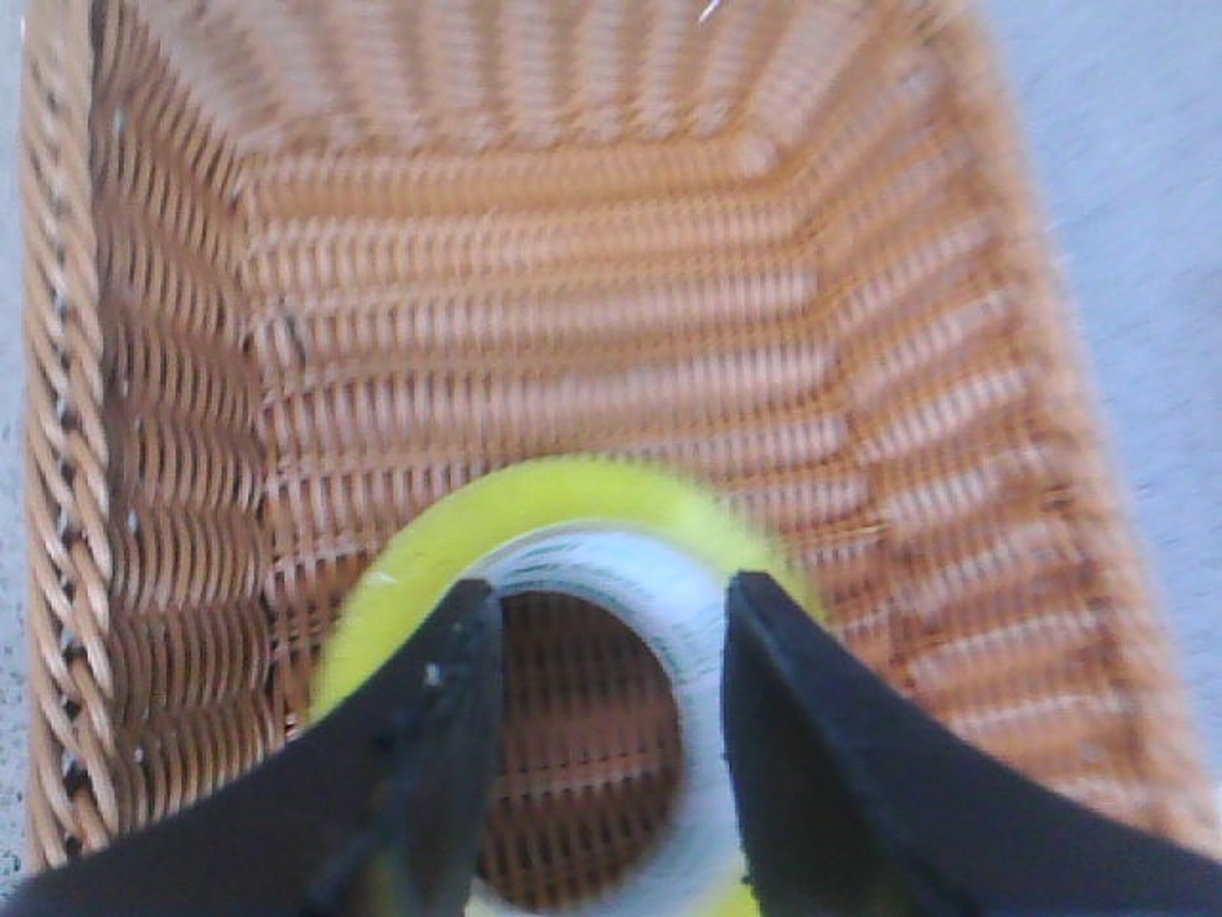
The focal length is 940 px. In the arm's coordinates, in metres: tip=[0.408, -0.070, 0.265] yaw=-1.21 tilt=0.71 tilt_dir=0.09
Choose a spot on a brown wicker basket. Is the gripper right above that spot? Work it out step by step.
Brown wicker basket: at (371, 253)
Where the gripper would land: (469, 710)
Error right in the image: about -0.038 m
Error up in the image: about 0.126 m
Image right, in the arm's axes = (cos(yaw), sin(yaw)) = (cos(-1.21), sin(-1.21)) = (0.353, -0.936)
Image up, in the arm's axes = (-sin(yaw), cos(yaw)) = (0.936, 0.353)
Move = error right * image right + error up * image up = -0.038 * (0.353, -0.936) + 0.126 * (0.936, 0.353) = (0.105, 0.080) m
New position = tip + move = (0.408, -0.070) + (0.105, 0.080) = (0.513, 0.010) m
Length of the move = sqrt(0.105^2 + 0.080^2) = 0.132 m
Lined up (within 0.02 m)? 0.132 >= 0.02, so no
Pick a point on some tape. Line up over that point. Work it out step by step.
Tape: at (621, 535)
Where the gripper would land: (469, 710)
Error right in the image: about 0.025 m
Error up in the image: about 0.037 m
Image right, in the arm's axes = (cos(yaw), sin(yaw)) = (cos(-1.21), sin(-1.21)) = (0.353, -0.936)
Image up, in the arm's axes = (-sin(yaw), cos(yaw)) = (0.936, 0.353)
Move = error right * image right + error up * image up = 0.025 * (0.353, -0.936) + 0.037 * (0.936, 0.353) = (0.043, -0.010) m
New position = tip + move = (0.408, -0.070) + (0.043, -0.010) = (0.451, -0.080) m
Length of the move = sqrt(0.043^2 + (-0.010)^2) = 0.044 m
Lined up to begin with (within 0.02 m)? 0.044 >= 0.02, so no
